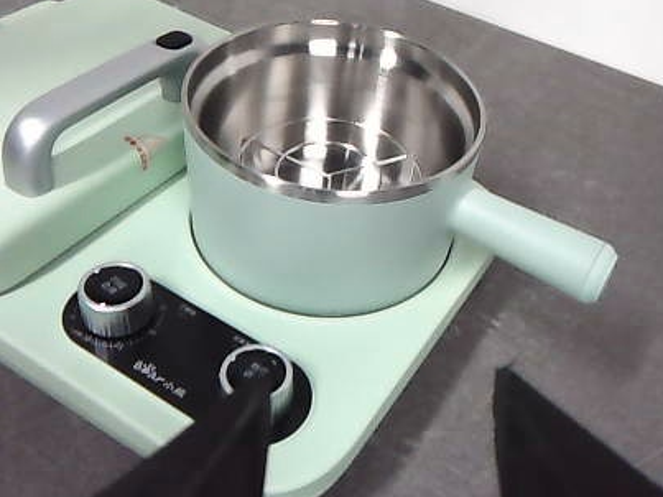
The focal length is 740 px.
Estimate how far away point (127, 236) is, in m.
0.407
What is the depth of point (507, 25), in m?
0.777
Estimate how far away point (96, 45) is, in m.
0.489
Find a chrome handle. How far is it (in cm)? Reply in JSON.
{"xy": [56, 122], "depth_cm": 36.7}
